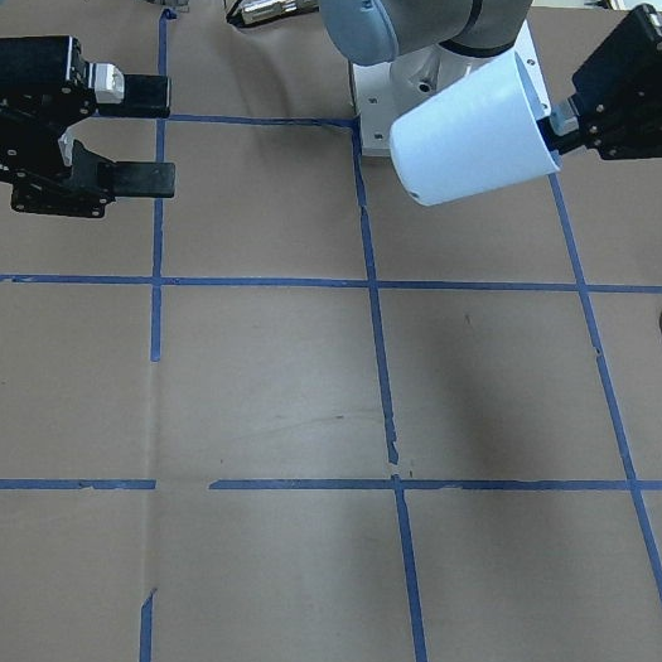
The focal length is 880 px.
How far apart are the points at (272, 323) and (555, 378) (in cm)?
30.7
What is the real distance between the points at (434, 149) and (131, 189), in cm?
18.4
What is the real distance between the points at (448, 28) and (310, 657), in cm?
66.3
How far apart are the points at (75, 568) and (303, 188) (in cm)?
51.3
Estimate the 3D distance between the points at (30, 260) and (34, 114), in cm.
51.5
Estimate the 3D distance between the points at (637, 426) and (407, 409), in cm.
23.7
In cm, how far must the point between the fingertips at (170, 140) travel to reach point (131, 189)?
5.2
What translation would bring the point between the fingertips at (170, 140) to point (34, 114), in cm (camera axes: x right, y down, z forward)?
-7.2, -0.7, -3.1
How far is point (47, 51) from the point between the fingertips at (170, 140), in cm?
9.4
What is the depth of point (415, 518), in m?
0.848
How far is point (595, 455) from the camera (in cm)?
89.2
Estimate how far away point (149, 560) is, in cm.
82.1
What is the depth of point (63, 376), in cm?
90.7
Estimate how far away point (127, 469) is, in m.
0.859
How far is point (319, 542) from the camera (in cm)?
83.2
